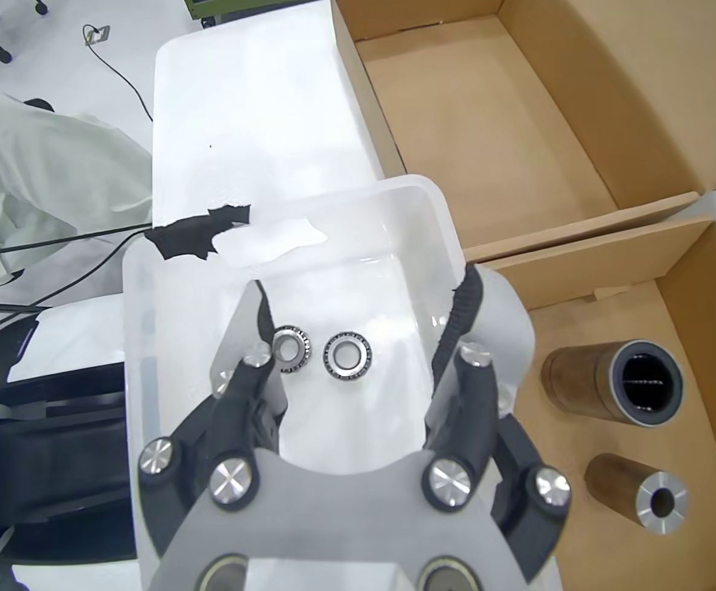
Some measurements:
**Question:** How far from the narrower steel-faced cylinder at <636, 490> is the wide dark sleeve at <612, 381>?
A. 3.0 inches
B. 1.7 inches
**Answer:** A.

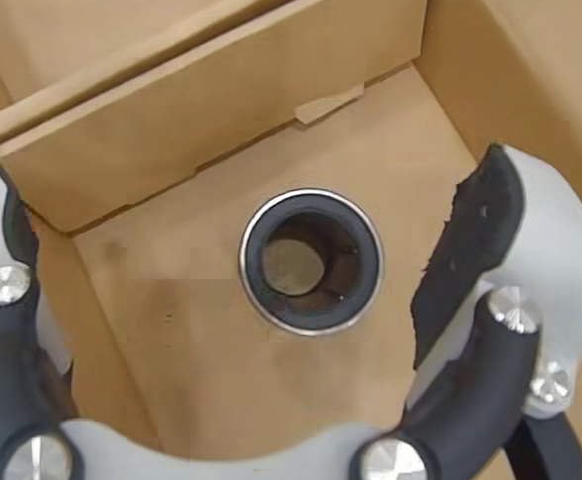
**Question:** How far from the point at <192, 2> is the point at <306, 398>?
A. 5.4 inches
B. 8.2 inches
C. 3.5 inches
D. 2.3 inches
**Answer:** B.

